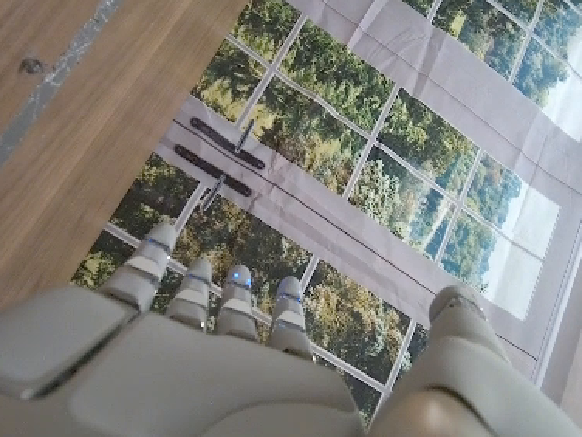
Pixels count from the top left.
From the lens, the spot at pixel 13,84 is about 20.8 centimeters away.
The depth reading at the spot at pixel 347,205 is 56.3 centimeters.
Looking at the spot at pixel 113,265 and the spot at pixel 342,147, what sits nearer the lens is the spot at pixel 113,265.
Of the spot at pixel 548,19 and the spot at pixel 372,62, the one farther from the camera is the spot at pixel 548,19.
